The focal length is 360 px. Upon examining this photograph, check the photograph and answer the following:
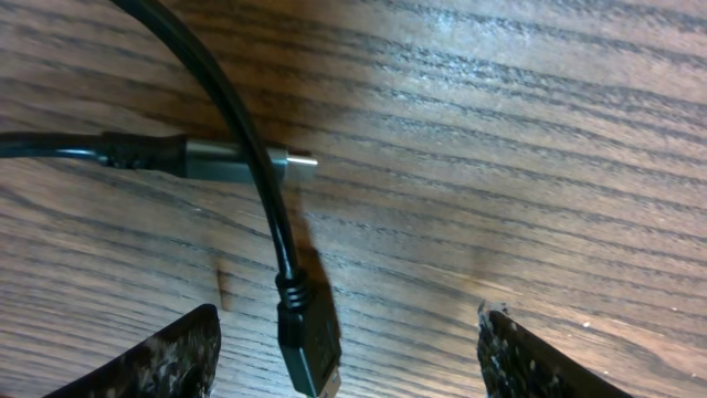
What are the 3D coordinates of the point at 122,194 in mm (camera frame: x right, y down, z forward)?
(-57, -1, 87)

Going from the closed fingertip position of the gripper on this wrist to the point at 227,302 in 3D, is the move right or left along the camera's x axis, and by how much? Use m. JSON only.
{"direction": "left", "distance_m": 0.035}

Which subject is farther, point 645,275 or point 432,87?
point 645,275

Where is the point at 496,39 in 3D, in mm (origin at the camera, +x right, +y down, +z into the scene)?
(32, -36, 79)

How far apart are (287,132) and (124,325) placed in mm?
75

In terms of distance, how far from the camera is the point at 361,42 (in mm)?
78

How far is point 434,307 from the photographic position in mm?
108

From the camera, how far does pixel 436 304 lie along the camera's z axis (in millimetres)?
108

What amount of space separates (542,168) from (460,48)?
0.038 metres

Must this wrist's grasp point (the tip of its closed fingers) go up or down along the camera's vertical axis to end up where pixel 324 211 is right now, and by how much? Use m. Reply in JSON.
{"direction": "up", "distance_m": 0.031}

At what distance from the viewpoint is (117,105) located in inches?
3.10

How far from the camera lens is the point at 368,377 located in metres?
0.118

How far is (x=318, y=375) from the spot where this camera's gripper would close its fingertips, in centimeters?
1.6

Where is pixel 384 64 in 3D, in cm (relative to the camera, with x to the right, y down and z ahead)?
(0.7, -3.0, 8.0)

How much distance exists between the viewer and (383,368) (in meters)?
0.117

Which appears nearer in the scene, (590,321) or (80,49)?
(80,49)

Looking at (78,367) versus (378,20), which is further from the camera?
(78,367)

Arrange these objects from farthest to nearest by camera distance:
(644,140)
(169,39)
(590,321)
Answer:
(590,321)
(644,140)
(169,39)

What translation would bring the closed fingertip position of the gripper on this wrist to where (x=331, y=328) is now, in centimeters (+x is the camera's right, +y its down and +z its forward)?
(-0.6, 0.4, 0.8)

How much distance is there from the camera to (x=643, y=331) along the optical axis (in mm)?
118

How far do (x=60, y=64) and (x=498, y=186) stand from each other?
10.5 cm

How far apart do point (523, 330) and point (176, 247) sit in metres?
0.087

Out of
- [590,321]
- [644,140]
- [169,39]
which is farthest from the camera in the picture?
[590,321]

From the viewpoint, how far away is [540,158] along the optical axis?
0.299 feet

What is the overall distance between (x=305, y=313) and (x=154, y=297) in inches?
1.77

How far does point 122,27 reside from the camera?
73mm
